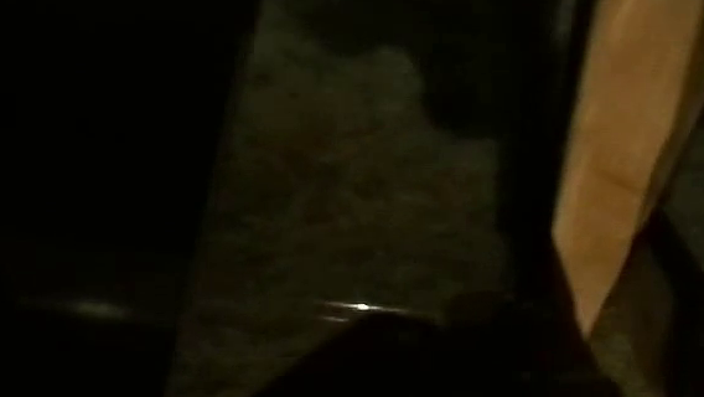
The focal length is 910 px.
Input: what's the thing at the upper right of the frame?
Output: a tan, flat-sided piece, pointed at its lower end
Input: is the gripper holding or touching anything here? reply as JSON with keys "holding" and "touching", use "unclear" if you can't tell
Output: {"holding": "unclear", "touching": "unclear"}
Input: What distance is the point at 487,142 from the camera at? A rough figure will do. Reply in plain English.
Output: Close to 15 centimetres.
Input: Checking: how far is the point at 248,297 from the spot seen at 642,47? A rough figure will do. Reply in plain English.
Output: Looks like 10 centimetres.
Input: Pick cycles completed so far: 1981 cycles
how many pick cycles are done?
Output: 1981 cycles
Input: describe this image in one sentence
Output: A very dark, blurry close-up with a dim mottled surface in the middle, black areas around it, a small bright glint near the bottom and a tan angular piece on the right.
Input: quick q: the spot seen at 642,47 under 5 centimetres from the cam?
Output: no
Input: what is distance of the point at 320,307 to the camera
A rough figure will do. Reply in plain English.
Output: About 20 centimetres from the camera.
